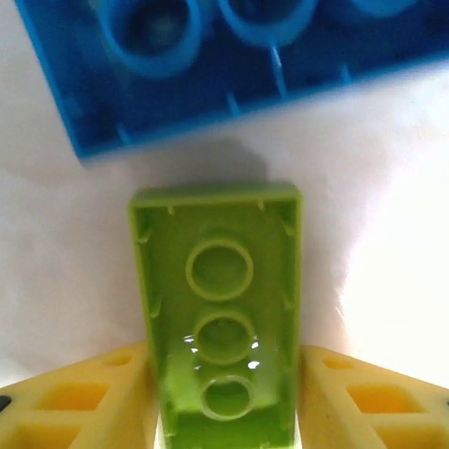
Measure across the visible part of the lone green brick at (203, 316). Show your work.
Physical size ≈ 3.1 cm
Endpoints: (145, 316), (298, 316)
Apparent size = 298 - 145 = 153 px
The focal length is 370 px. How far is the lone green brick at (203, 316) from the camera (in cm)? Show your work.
Distance from the camera = focal length × physical size / apparent size = 370 × 3.1 / 153 = 7.5 cm
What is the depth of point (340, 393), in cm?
6.7
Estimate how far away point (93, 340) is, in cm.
9.0
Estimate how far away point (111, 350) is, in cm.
9.1
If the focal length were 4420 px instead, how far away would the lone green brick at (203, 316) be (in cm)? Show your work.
Distance from the camera = focal length × physical size / apparent size = 4420 × 3.1 / 153 = 89.6 cm
